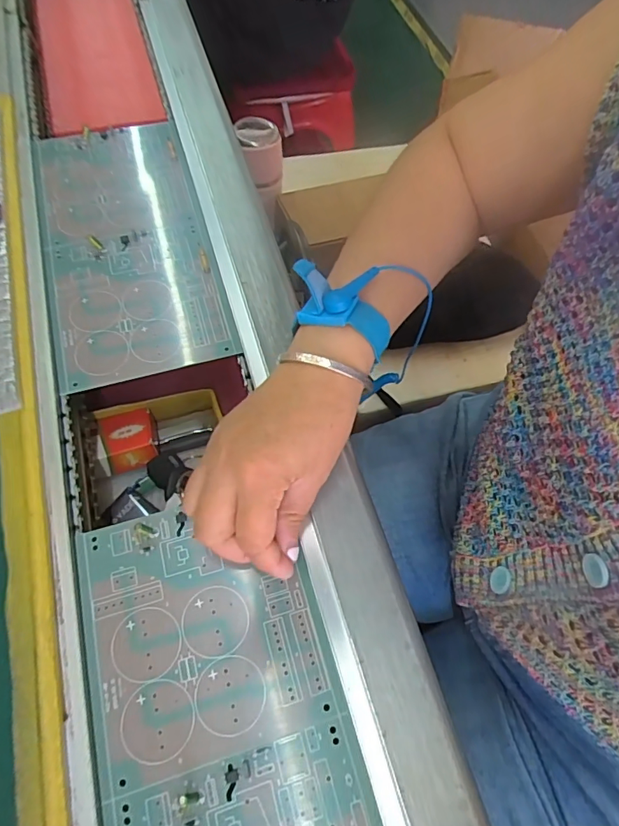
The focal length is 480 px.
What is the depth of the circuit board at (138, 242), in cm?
37.8
